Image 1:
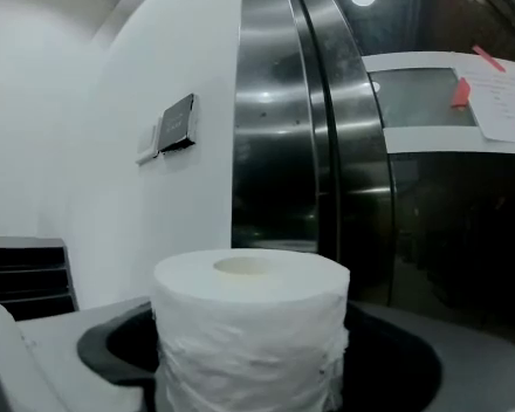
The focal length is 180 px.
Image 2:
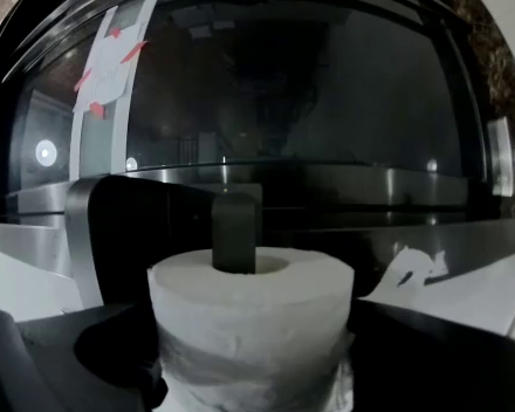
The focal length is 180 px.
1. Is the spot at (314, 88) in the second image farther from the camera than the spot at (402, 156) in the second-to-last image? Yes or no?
yes
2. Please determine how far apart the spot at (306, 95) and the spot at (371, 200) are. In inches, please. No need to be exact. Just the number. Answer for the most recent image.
11
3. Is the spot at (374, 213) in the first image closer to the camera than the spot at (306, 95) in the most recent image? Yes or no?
yes
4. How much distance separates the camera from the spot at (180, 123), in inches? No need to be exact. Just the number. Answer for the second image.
15
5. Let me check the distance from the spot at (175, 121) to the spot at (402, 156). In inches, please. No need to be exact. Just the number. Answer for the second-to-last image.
16
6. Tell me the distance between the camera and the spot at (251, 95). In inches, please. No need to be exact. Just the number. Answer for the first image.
6
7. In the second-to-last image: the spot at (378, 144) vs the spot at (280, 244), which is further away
spot at (378, 144)
